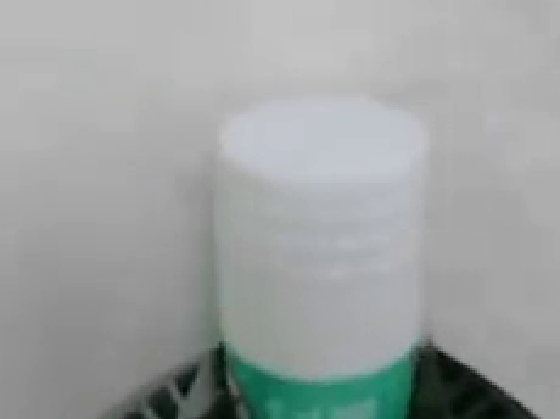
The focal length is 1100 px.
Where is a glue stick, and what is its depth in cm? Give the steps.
Pixel: (325, 313)
Edge pixels: (239, 410), (405, 410)
Span in pixels = 405 − 239 = 166 px
True span ≈ 1.8 cm
Distance = focal length × true span ÷ span in pixels = 1100 × 1.8 ÷ 166 = 11.9 cm
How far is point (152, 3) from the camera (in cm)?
12.1
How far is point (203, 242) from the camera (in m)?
0.133
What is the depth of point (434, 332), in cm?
13.8
